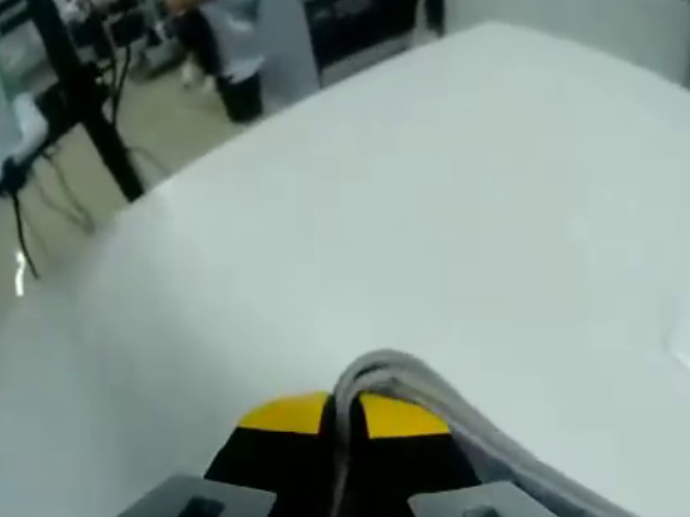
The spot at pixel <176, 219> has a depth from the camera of 30 cm.
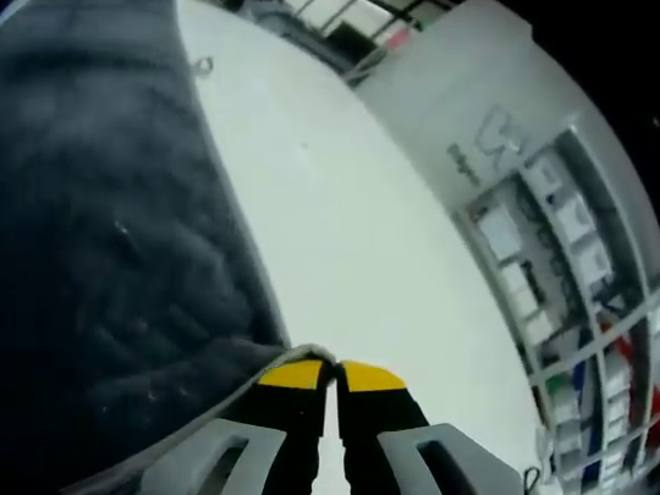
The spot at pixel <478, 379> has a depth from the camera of 29 cm.
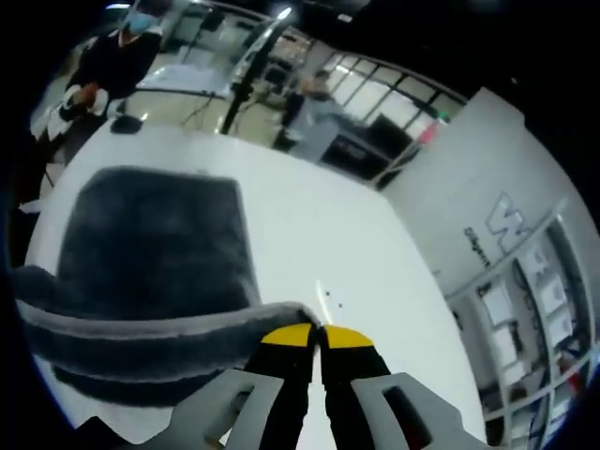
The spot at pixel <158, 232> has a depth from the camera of 22 cm.
